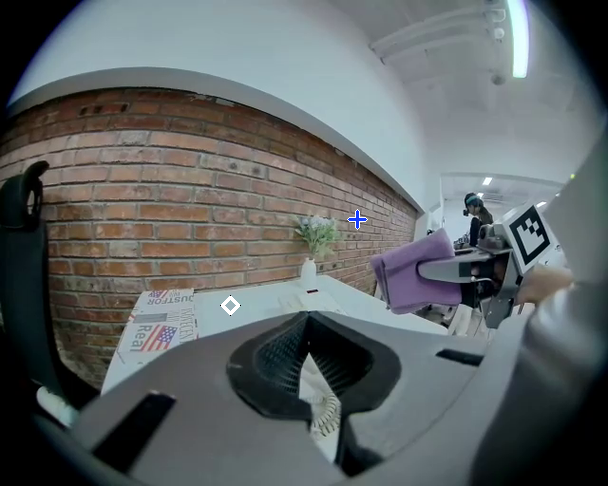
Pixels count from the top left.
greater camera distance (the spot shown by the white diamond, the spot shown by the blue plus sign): the spot shown by the blue plus sign
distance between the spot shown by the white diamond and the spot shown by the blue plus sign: 864 millimeters
